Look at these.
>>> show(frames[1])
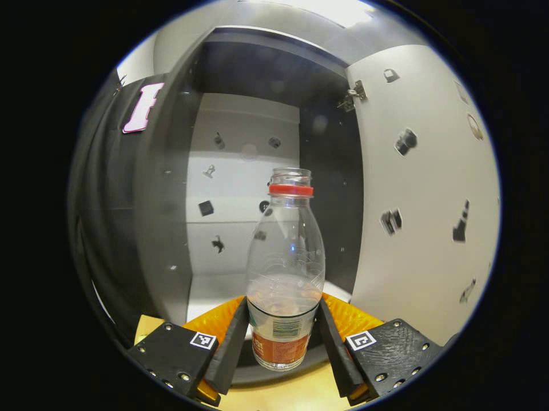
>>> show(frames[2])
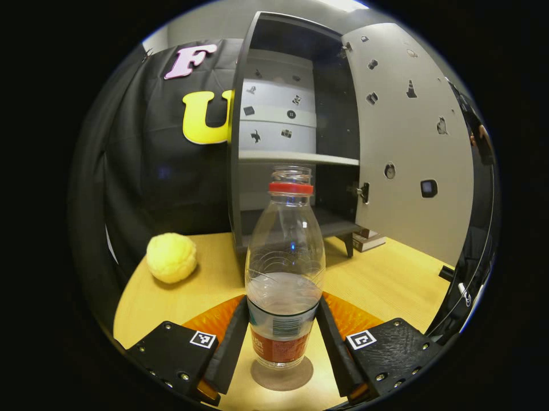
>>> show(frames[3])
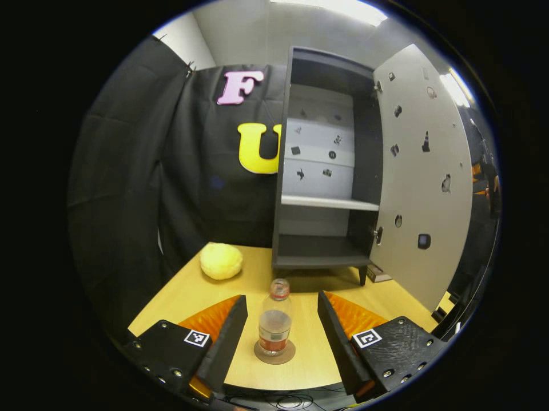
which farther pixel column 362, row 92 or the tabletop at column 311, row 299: Pixel column 362, row 92
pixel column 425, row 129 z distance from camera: 28.7 centimetres
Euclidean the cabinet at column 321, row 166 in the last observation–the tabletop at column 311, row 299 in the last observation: 60.9 centimetres
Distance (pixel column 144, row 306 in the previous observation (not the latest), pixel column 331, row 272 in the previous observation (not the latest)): 50.7 centimetres
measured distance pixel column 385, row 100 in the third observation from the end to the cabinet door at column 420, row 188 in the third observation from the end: 19.5 centimetres
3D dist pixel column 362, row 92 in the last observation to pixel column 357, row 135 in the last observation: 24.8 centimetres
